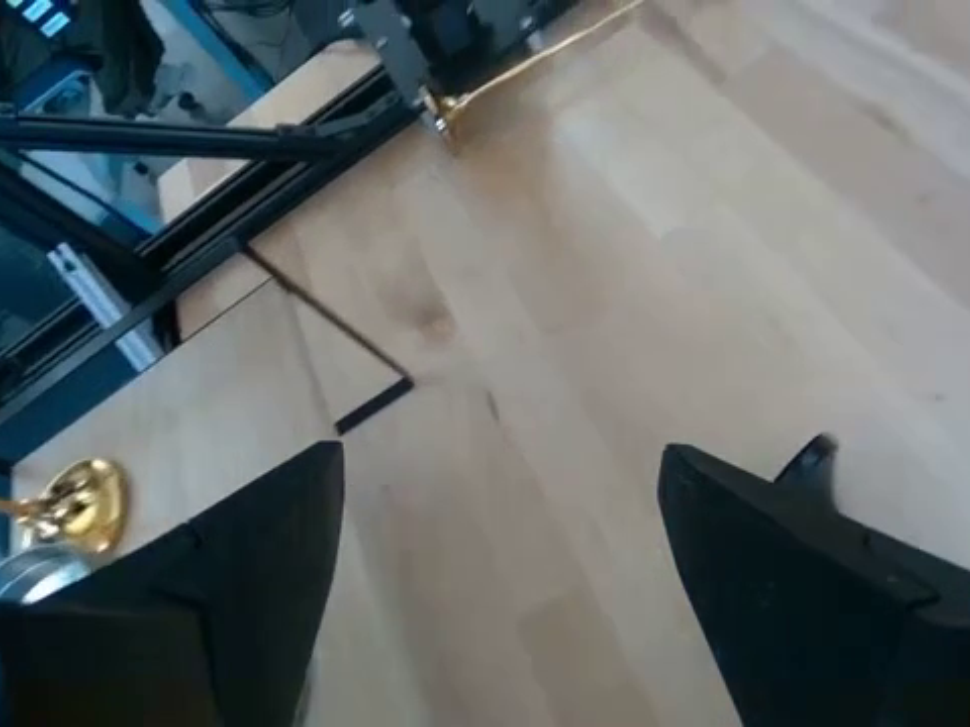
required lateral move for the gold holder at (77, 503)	left
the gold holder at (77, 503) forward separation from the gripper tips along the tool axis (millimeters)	188
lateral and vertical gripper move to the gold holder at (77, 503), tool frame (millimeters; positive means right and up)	[-199, -129]
